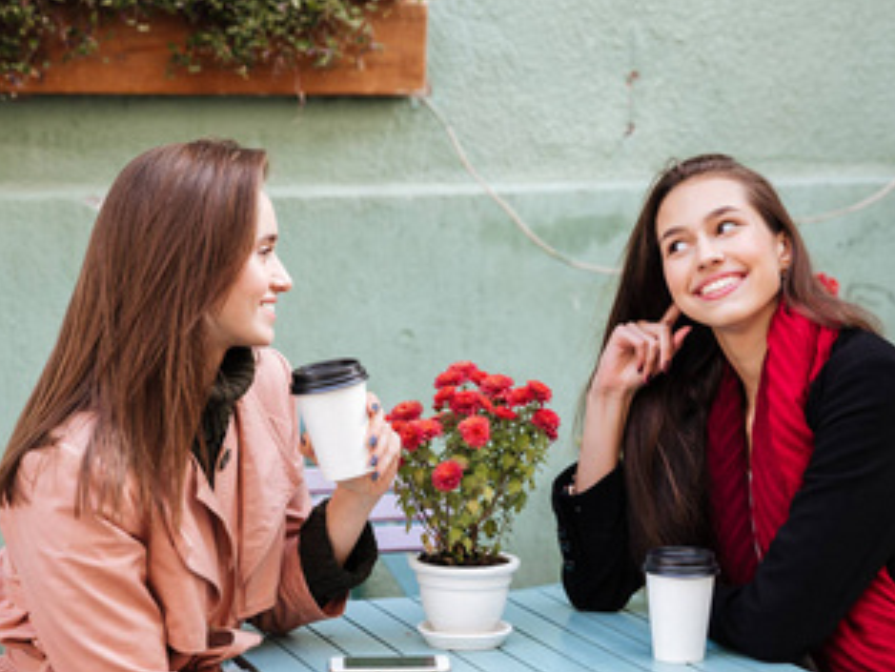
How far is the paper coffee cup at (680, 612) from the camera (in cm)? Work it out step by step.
Opposite edges: (680, 545), (680, 664)
Real size ≈ 19.1 cm
Size in the image = 664 - 545 = 119 px
Focal length ≈ 1790 px
Distance = focal length · real size / size in the image = 1790 · 19.1 / 119 = 287.3 cm
